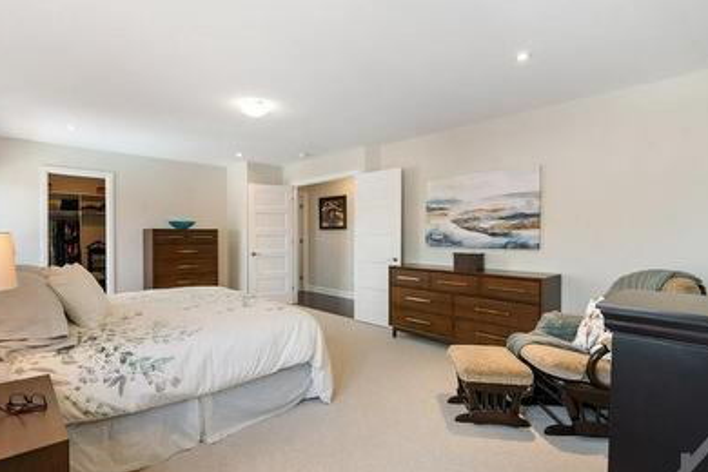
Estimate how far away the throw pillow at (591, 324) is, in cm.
255.3
